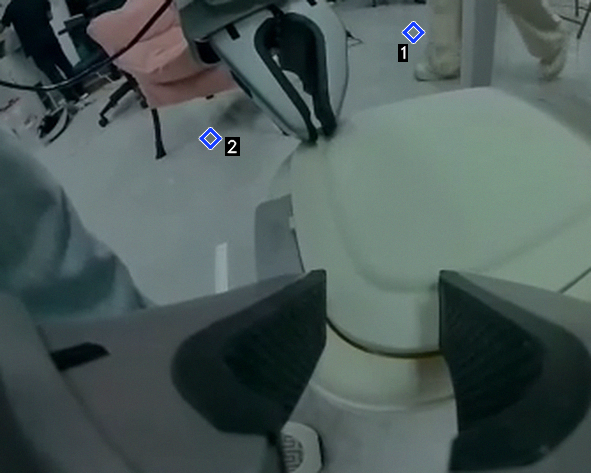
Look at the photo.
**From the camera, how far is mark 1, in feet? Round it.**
4

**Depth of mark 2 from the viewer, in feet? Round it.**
4

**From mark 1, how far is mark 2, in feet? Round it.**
5

